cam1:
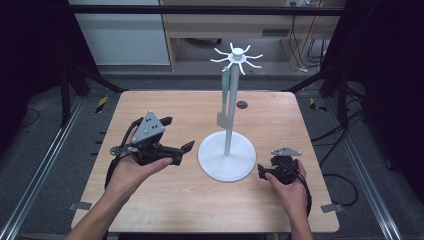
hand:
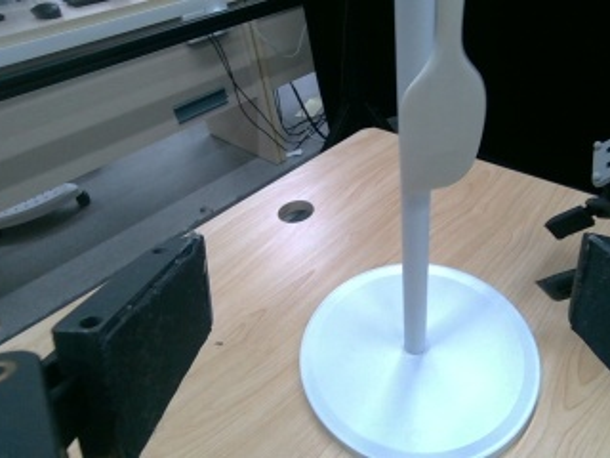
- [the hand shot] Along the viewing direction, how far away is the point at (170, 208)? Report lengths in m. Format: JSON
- {"result_m": 1.750}
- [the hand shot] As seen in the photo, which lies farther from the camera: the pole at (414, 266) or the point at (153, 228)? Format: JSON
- {"result": "point at (153, 228)"}
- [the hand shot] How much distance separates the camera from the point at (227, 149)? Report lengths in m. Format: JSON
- {"result_m": 2.067}
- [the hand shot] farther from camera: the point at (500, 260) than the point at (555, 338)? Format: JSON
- {"result": true}
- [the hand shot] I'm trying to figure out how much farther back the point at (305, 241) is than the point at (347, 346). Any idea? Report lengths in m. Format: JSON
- {"result_m": 0.137}
